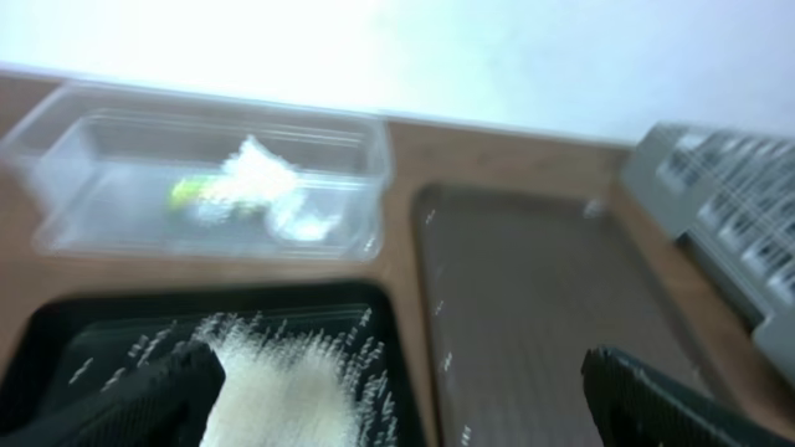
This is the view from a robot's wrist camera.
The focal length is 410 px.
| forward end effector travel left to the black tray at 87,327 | 18.1 cm. |
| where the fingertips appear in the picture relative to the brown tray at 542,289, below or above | Below. |
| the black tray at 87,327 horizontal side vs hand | Left. |
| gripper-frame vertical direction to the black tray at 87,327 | Down. |
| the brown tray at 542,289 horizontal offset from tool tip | 16.0 cm right. |
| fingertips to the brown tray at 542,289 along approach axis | 30.5 cm. |
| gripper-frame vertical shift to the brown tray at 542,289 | 19.5 cm down. |
